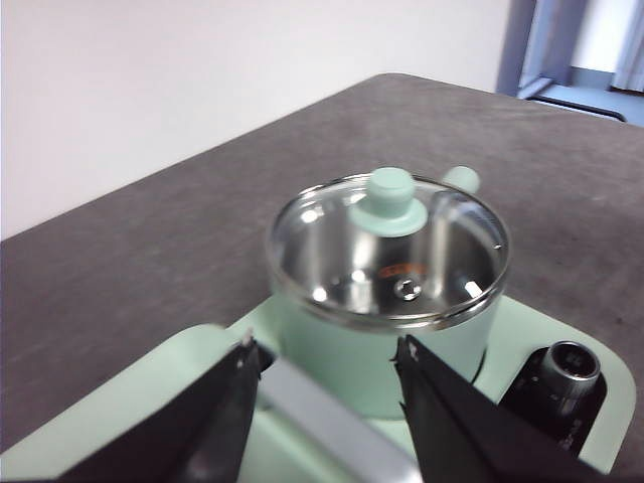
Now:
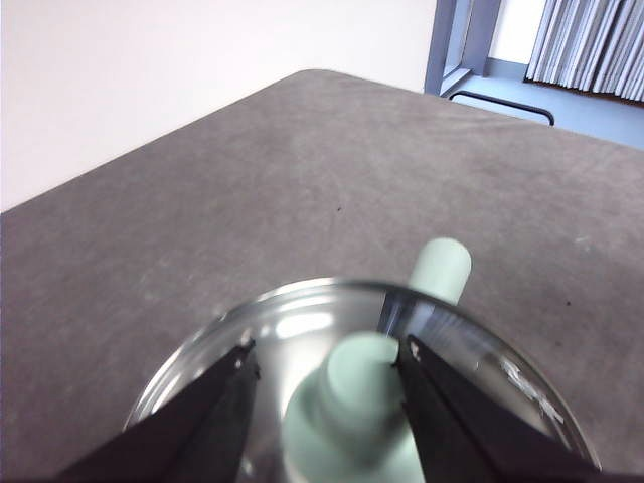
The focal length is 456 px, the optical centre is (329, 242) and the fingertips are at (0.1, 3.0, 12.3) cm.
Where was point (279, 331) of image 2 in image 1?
[346, 200]
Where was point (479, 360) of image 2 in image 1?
[461, 213]
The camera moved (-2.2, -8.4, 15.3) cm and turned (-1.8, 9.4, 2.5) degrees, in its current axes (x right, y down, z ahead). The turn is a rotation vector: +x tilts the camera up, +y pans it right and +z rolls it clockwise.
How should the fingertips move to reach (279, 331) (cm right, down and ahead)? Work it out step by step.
In image 1: (346, 200)
Lens distortion: small
With the camera's turn undone = (346, 200) rotated by (1.8, -9.4, -2.5) degrees = (269, 186)
Shift in y = 186 - 331 = -145 px
Pixels from centre = 186 - 242 = -56 px
Depth = (focal length × move down - pixels from centre × move ahead) / shift = (456 × (-8.4) - (-56) × 15.3) / (-145) = (-3830.4 - (-856.8)) / (-145) = -2973.6 / (-145) = 20.5 cm
Right of the camera = (x - centre x) × depth / focal length = (279 - 329) × 20.5 / 456 = -2.2 cm
Down from the camera = (y - centre y) × depth / focal length = (331 - 242) × 20.5 / 456 = 4.0 cm
From the fingertips = (right, down, depth) - fingertips = (-2.2, 4.0, 20.5) - (0.1, 3.0, 12.3) = (-2.3, 1.0, 8.2) cm
Would closing now pinch that exact spot? no
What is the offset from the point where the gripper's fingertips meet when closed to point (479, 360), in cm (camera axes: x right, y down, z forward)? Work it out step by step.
In image 1: (461, 213)
Lens distortion: small
With the camera's turn undone = (461, 213) rotated by (1.8, -9.4, -2.5) degrees = (382, 196)
Shift in y = 196 - 360 = -164 px
Pixels from centre = 196 - 242 = -46 px
Depth = (focal length × move down - pixels from centre × move ahead) / shift = (456 × (-8.4) - (-46) × 15.3) / (-164) = (-3830.4 - (-703.8)) / (-164) = -3126.6 / (-164) = 19.1 cm
Right of the camera = (x - centre x) × depth / focal length = (479 - 329) × 19.1 / 456 = 6.3 cm
Down from the camera = (y - centre y) × depth / focal length = (360 - 242) × 19.1 / 456 = 4.9 cm
From the fingertips = (right, down, depth) - fingertips = (6.3, 4.9, 19.1) - (0.1, 3.0, 12.3) = (6.2, 1.9, 6.8) cm
Would closing now pinch that exact spot? no
